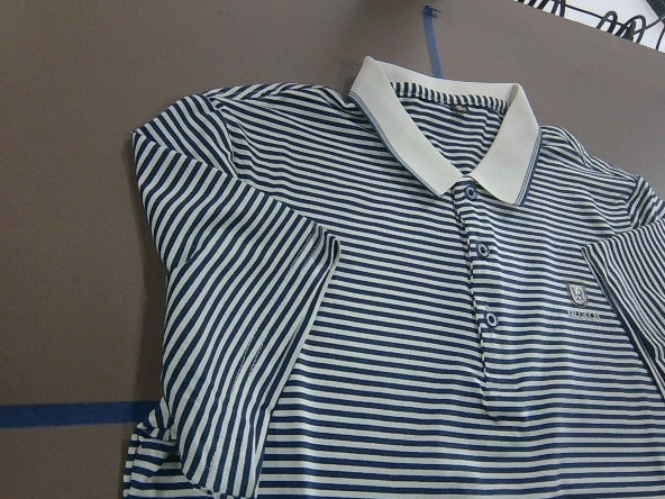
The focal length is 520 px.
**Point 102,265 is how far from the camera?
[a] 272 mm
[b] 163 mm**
a

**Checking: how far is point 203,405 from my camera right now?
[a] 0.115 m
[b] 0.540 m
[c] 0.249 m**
c

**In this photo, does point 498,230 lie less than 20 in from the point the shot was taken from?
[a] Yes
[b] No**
a

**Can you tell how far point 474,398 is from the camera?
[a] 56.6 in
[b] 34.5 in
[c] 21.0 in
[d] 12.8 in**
d

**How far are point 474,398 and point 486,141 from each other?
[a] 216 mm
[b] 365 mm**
a

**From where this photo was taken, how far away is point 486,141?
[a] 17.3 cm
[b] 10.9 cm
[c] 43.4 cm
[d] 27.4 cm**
c

